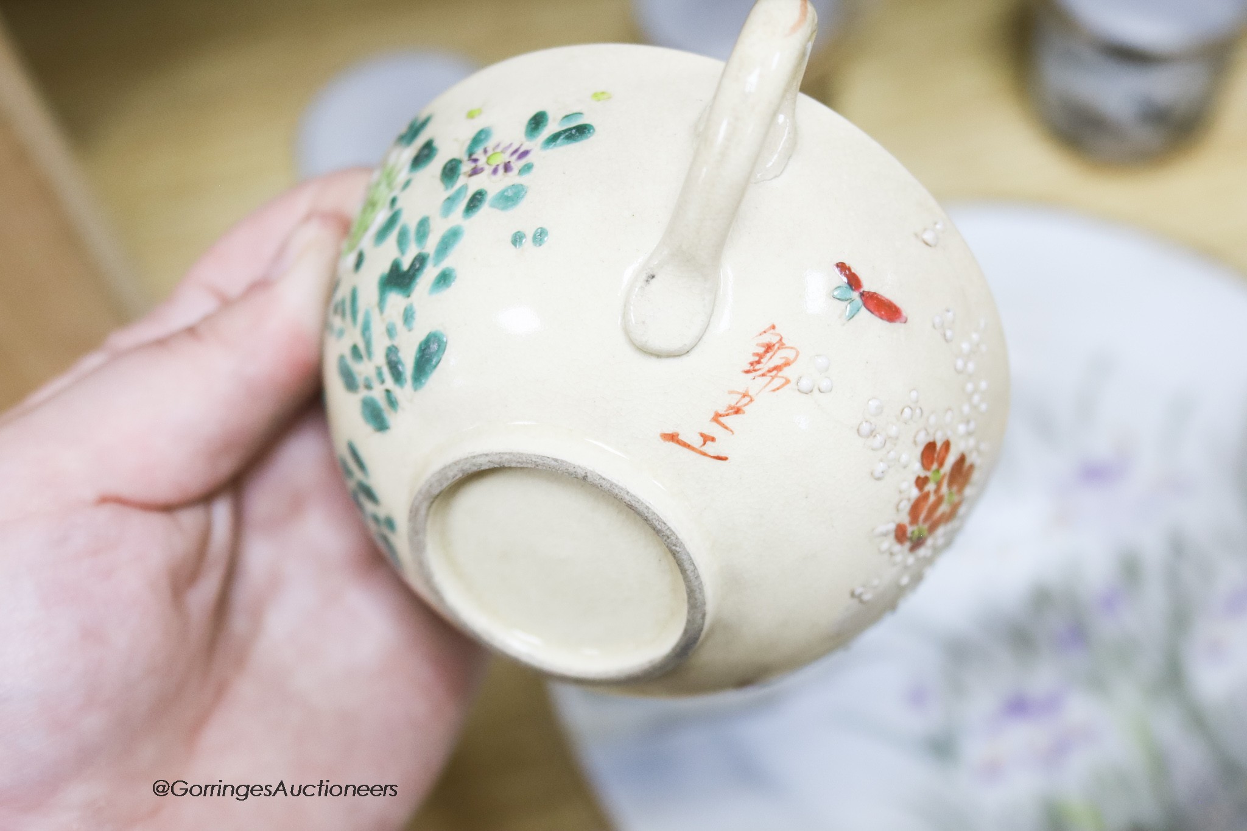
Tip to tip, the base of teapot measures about 43 millimeters.
